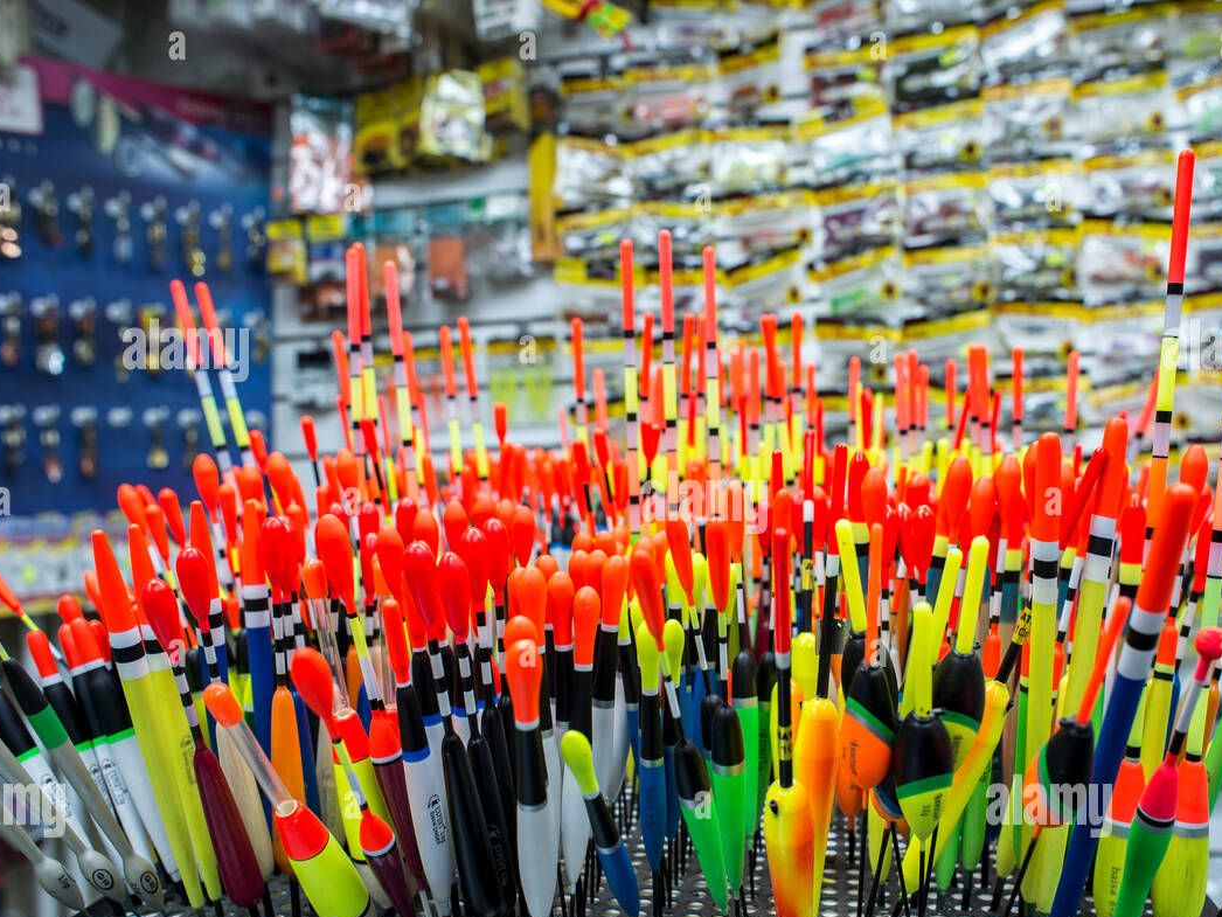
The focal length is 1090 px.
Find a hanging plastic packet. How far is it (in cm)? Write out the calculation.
Location: (319, 153)
Endpoints: (319, 212), (320, 97)
Span in the image = √((320 − 319)² + (212 − 97)²) = 115 px
True span ≈ 16.0 cm
Depth = focal length × true span ÷ span in the image = 1090 × 16.0 ÷ 115 = 151.7 cm
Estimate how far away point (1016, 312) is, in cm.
129.0
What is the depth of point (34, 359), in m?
1.26
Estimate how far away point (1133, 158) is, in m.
1.24
